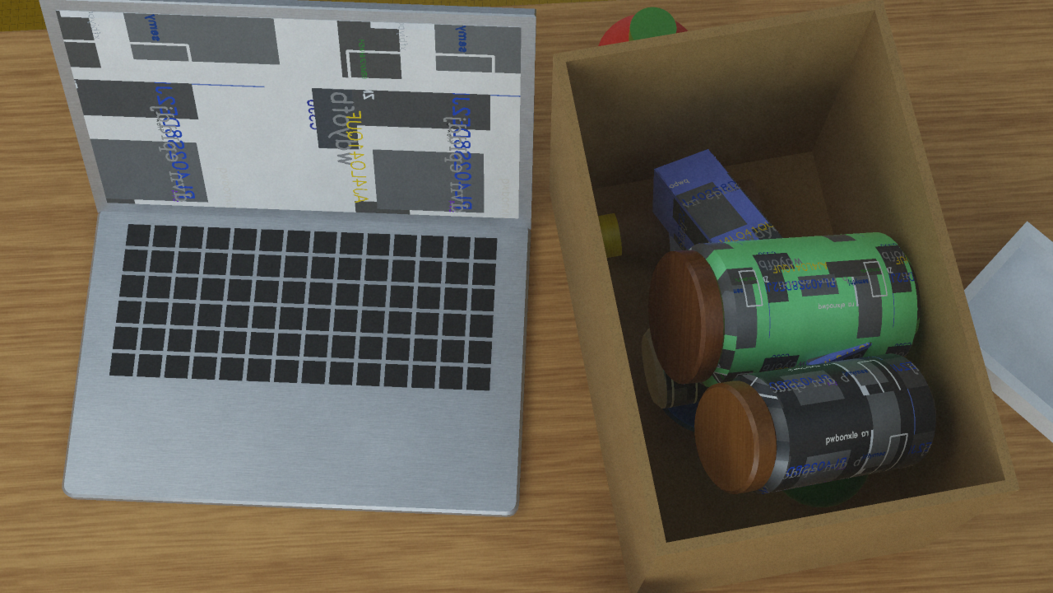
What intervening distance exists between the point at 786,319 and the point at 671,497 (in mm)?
210

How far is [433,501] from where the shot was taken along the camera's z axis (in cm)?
104.8

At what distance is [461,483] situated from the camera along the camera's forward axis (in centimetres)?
105.1

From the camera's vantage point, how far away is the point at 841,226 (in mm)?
1086

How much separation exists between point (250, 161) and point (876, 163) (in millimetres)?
419

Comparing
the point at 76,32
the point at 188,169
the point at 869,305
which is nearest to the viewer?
the point at 869,305

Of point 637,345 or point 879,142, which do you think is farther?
point 637,345

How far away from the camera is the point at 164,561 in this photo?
1048 millimetres

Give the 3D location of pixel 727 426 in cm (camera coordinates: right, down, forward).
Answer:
(11.1, 7.1, 85.7)

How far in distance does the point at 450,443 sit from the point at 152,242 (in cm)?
25.8

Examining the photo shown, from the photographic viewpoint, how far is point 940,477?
0.957 m

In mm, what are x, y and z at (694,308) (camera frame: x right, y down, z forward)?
(96, 7, 890)

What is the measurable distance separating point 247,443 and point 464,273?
191mm

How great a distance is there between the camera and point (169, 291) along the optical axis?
1092 mm

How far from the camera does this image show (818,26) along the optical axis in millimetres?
934

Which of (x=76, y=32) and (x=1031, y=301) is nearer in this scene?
(x=76, y=32)

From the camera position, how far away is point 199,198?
43.15 inches
